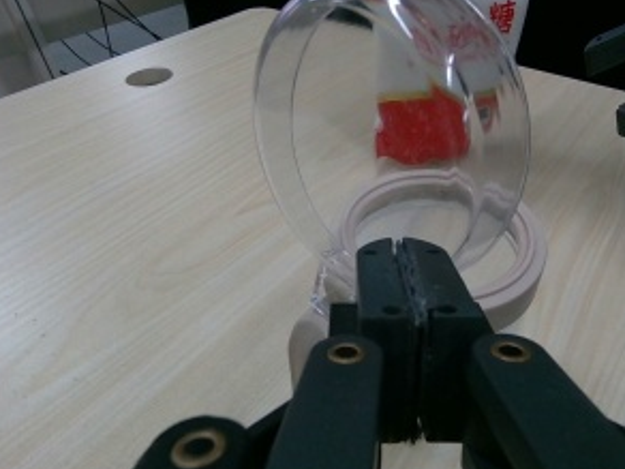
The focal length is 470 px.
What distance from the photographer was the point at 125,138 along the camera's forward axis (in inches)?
15.95

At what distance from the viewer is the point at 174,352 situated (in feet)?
0.800

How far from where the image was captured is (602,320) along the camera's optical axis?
242 mm

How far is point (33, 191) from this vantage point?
353 millimetres

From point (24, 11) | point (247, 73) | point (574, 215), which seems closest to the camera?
point (574, 215)

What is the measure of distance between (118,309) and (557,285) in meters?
0.253

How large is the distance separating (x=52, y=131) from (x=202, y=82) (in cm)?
14.3

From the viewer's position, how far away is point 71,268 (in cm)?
29.2

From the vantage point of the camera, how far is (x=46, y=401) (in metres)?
0.228

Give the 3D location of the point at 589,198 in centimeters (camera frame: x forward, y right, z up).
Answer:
(32.5, 20.6, 2.7)

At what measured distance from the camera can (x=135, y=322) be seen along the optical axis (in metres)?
0.260

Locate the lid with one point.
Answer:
(390,125)

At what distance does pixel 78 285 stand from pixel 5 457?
9.7 cm

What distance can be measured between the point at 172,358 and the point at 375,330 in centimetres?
18.8

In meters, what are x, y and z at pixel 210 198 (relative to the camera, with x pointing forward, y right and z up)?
(0.337, -0.070, 0.025)

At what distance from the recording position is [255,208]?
0.325 metres

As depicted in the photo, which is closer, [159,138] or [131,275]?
[131,275]

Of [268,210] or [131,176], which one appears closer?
[268,210]
